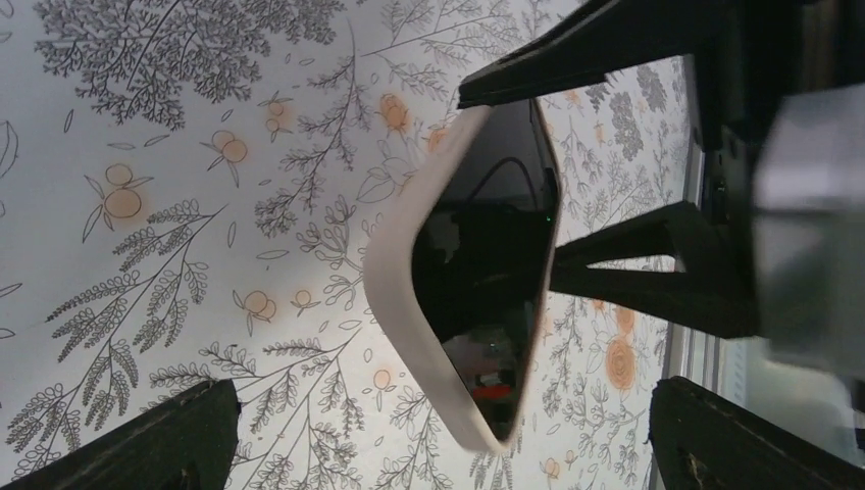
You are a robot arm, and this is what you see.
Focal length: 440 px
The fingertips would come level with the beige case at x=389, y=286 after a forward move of 23 mm.
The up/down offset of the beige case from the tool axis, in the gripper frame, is 16 mm up.
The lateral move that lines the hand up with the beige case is 13 mm left.
